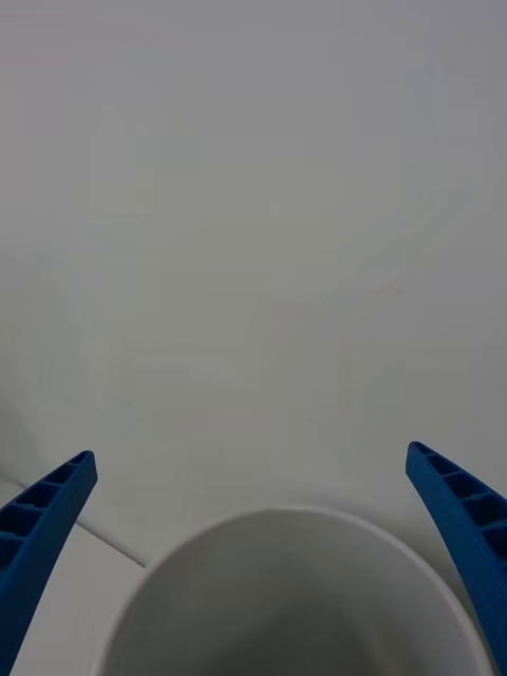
Camera distance of the gray bin located at [285, 598]?
Roughly 33cm from the viewpoint.
how far away is pixel [158, 496] from the camera in this shot
47cm from the camera.
Using depth, how far is the gray bin located at [285, 598] from pixel [275, 196]?
Just about 31cm.
Estimate how far from the lens pixel [264, 113] is.
Pixel [264, 113] sits about 26cm away.
Let me know the depth of pixel [109, 477].
Roughly 52cm from the viewpoint.
Is pixel [225, 487] out past 20cm from the camera?
Yes.
Tell me the depth offset from pixel [232, 119] to pixel [99, 375].
Pixel [99, 375] is 18cm farther back.
Work out how far pixel [275, 196] is from the camera's viewpoint.
Looks like 27cm.
